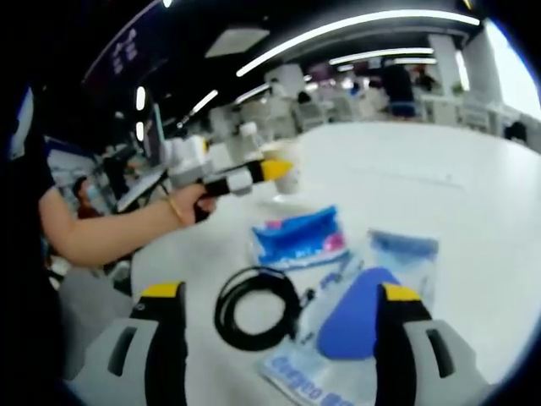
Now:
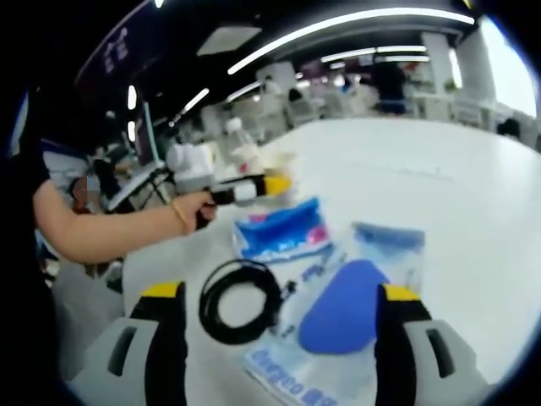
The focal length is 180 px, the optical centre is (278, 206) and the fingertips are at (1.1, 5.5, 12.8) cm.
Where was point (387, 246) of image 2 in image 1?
[403, 254]
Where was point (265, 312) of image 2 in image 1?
[284, 319]
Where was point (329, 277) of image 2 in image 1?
[346, 285]
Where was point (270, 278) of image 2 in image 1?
[288, 286]
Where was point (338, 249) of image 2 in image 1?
[355, 256]
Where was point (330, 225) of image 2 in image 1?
[347, 232]
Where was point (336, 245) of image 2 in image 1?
[353, 253]
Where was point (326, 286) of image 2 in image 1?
[344, 293]
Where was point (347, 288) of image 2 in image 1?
[365, 296]
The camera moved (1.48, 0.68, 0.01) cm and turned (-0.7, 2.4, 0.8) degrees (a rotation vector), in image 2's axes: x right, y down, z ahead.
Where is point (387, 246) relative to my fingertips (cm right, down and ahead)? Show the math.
Match in image 1: (403, 254)
Lens distortion: too large to triangulate
Depth ≈ 17.5 cm
Right of the camera ≈ 12.5 cm
Down from the camera ≈ 4.6 cm
From the fingertips = (right, down, depth) − fingertips = (12.5, 4.6, 17.5) − (1.1, 5.5, 12.8) = (11.4, -0.9, 4.7) cm
Between the fingers? no
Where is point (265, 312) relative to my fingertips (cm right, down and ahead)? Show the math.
Match in image 1: (284, 319)
Lens distortion: too large to triangulate
Depth ≈ 16.2 cm
Right of the camera ≈ -1.3 cm
Down from the camera ≈ 10.9 cm
From the fingertips = (right, down, depth) − fingertips = (-1.3, 10.9, 16.2) − (1.1, 5.5, 12.8) = (-2.4, 5.4, 3.4) cm
Between the fingers? no
